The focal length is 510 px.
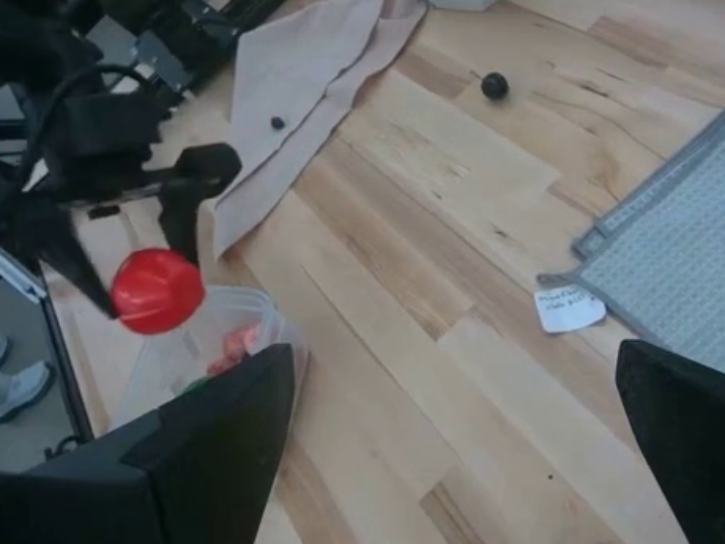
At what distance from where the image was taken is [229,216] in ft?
1.92

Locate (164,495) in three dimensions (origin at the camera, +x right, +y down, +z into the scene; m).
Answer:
(-0.023, 0.027, 0.063)

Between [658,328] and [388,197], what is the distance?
269 mm

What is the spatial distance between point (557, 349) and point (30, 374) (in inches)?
24.17

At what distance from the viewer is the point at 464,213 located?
453mm

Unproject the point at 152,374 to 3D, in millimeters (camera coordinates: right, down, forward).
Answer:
(-216, 106, 548)

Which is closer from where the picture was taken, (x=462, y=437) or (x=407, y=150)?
(x=462, y=437)

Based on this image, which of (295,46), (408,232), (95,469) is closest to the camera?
(95,469)

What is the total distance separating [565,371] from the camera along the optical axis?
1.168 feet

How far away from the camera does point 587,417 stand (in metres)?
0.34

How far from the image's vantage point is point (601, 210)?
39.3 cm

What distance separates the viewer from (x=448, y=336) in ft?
1.35

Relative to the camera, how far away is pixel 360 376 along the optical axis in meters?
0.43

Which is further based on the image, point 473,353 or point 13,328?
point 13,328

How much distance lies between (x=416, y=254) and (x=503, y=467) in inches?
7.62

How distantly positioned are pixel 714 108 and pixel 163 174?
1.415ft

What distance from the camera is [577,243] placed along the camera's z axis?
15.30 inches

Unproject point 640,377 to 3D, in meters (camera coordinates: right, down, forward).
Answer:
(0.053, 0.020, 0.093)

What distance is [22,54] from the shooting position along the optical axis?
0.33 meters

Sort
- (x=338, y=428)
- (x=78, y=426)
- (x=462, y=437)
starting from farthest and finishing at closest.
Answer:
(x=78, y=426) > (x=338, y=428) > (x=462, y=437)

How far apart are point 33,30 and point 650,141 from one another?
1.461 ft

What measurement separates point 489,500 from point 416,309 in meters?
0.16
